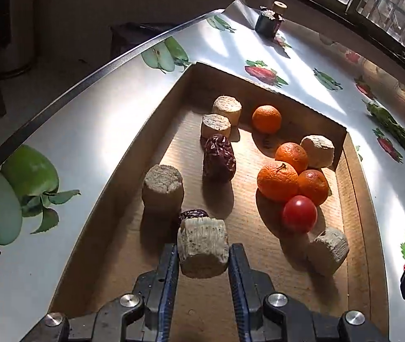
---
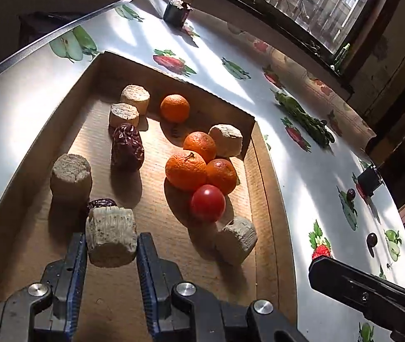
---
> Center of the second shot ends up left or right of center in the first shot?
Right.
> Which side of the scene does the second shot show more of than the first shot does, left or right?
Right.
